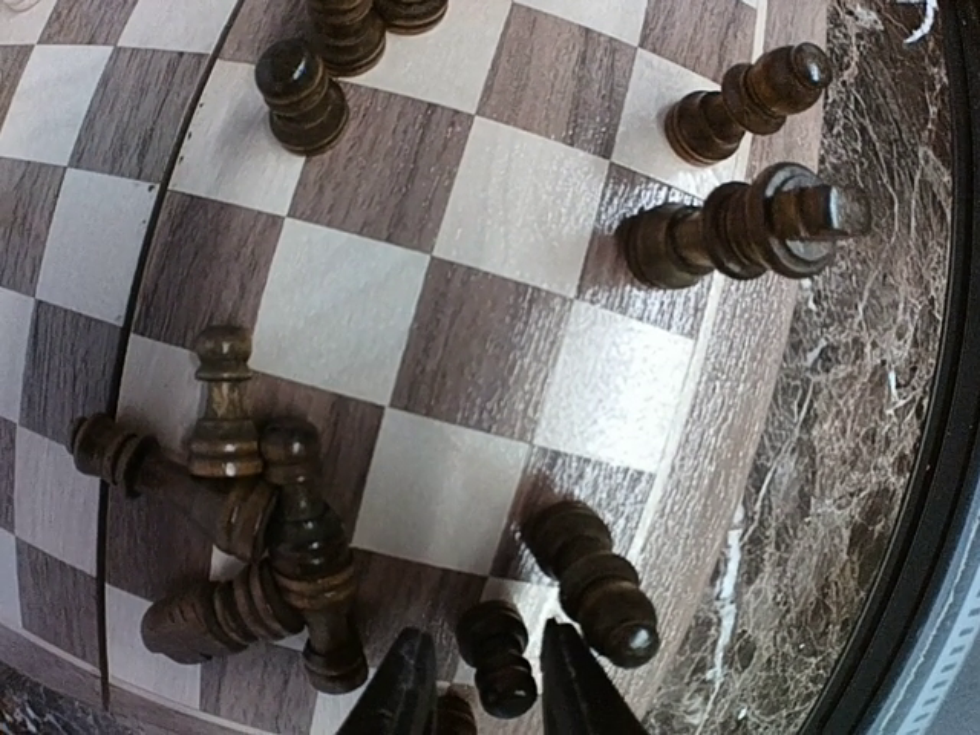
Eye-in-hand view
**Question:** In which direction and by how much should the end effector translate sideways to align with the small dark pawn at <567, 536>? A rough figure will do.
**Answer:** I'd say 15 mm right.

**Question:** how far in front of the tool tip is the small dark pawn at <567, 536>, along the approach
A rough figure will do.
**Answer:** That'd be 13 mm.

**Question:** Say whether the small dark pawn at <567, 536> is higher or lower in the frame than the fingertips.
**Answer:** In the frame, the small dark pawn at <567, 536> appears higher than the fingertips.

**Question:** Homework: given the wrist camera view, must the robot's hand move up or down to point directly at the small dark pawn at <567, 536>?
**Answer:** Looks like up.

